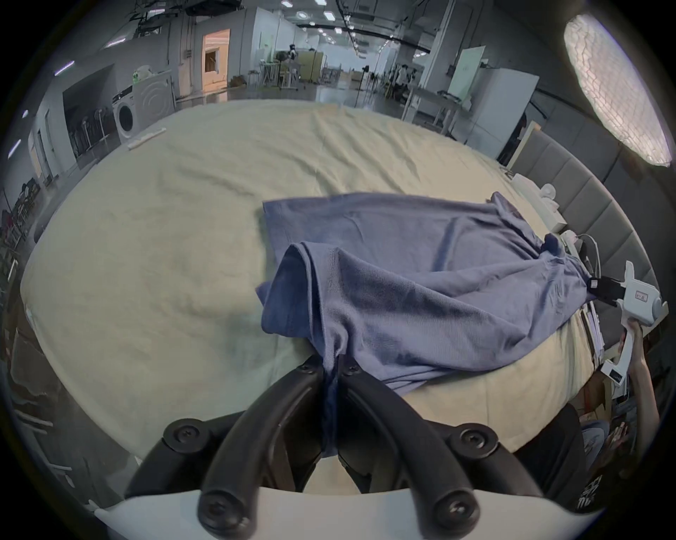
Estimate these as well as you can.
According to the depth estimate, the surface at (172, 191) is twenty-five centimetres from the camera.
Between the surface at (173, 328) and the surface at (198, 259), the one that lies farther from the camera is the surface at (198, 259).
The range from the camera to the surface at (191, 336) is fifteen centimetres.
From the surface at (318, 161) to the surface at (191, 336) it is thirty-five centimetres.
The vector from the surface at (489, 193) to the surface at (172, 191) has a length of seventy-seven centimetres.
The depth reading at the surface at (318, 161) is thirty-five centimetres.
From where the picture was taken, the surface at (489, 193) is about forty-five centimetres away.
